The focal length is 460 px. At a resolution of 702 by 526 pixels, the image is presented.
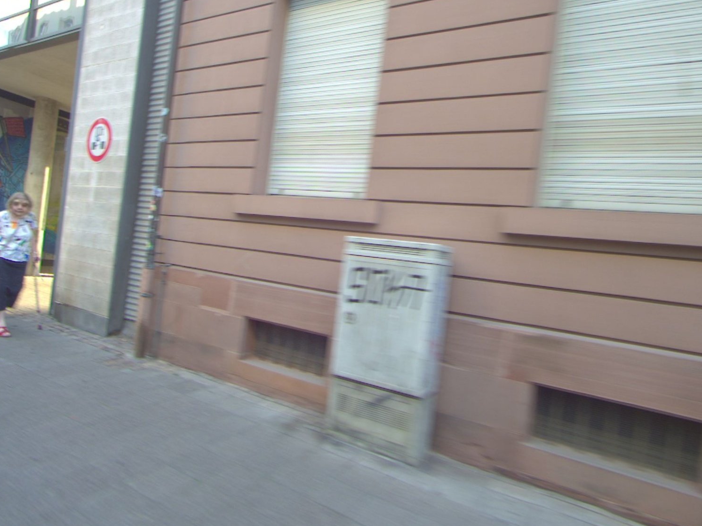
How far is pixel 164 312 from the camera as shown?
5.21 metres

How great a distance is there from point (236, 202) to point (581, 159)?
3139 millimetres

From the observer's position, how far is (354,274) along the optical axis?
3581 millimetres

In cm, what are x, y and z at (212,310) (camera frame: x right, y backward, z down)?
(-145, -482, 48)

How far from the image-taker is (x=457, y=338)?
11.5ft

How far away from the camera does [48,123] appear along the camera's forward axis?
11253mm

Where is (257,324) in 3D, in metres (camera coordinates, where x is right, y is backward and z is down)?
(-0.96, -4.69, 0.60)

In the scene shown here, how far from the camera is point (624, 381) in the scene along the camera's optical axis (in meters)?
2.95

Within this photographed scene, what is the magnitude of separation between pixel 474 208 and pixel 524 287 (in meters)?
0.69

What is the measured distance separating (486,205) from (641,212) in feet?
3.37

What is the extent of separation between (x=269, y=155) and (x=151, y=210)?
199 cm

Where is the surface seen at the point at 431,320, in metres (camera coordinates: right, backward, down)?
(0.57, -3.31, 0.40)

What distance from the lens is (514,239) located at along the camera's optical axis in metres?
3.40

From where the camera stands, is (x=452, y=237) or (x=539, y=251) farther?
(x=452, y=237)

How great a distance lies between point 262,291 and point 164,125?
223 centimetres

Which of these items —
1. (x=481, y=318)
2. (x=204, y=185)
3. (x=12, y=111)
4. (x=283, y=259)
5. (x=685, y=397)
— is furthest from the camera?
(x=12, y=111)

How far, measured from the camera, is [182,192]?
525 centimetres

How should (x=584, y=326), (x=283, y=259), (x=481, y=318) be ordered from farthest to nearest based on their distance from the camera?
(x=283, y=259)
(x=481, y=318)
(x=584, y=326)

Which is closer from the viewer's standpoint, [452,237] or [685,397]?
[685,397]

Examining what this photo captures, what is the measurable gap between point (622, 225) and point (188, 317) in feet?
13.5

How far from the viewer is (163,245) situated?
5342mm

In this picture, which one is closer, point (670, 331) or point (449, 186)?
point (670, 331)

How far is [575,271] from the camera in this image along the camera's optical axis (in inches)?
125
